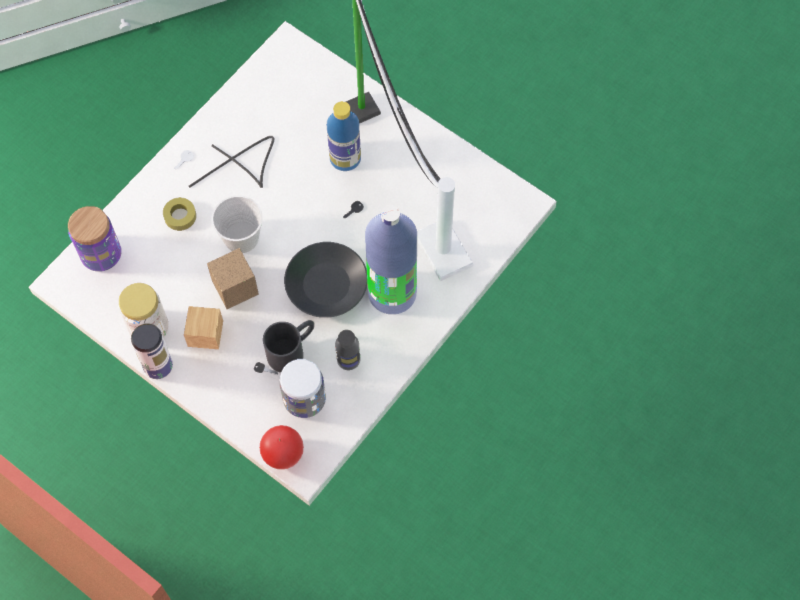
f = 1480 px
- Check whether the distance from the camera to the box near (233, 278) is below 2 m. Format: JSON
- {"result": false}
- How much farther than the jar near (302, 388) is point (65, 234) from the camera in metres? Round it. Format: JSON
- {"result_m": 1.1}
- How far is the cup near (238, 222) from me, looking through this camera in metres? Round it. Format: JSON
- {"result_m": 2.7}
- depth from camera for point (32, 391)
(in metres) Round it. Format: JSON
- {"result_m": 3.4}
